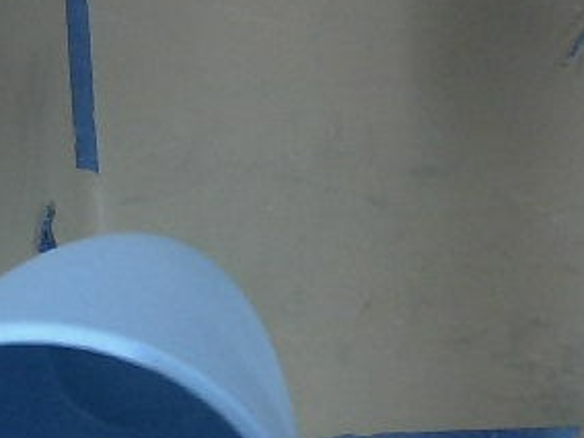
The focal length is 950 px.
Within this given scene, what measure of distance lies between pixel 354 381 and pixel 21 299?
0.289 meters

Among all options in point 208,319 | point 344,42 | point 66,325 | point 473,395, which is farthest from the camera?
point 473,395

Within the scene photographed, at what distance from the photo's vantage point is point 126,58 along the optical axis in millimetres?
412

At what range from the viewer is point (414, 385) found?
441 mm

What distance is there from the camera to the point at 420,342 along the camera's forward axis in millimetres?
438

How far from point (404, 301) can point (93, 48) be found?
0.587 ft

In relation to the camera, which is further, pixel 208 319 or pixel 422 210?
pixel 422 210

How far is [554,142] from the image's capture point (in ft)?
1.389

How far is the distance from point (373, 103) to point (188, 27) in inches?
3.46

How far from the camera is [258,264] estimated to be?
16.91 inches

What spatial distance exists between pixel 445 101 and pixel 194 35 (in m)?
0.114

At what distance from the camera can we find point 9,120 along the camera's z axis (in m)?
0.415

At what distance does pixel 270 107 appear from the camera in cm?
41.7

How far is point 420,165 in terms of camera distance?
0.424 m

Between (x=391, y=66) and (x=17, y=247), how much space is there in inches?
7.32

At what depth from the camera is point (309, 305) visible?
1.422ft

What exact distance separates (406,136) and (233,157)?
0.077m

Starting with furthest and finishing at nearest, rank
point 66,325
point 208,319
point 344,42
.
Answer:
1. point 344,42
2. point 208,319
3. point 66,325

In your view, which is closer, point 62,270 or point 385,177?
point 62,270

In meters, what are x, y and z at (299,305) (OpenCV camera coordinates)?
(0.003, 0.039, 0.433)

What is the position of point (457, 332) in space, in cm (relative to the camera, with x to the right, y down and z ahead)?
(7.4, 5.1, 43.7)

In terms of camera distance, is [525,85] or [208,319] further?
[525,85]

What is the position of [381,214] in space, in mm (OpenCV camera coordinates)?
(40, -2, 427)
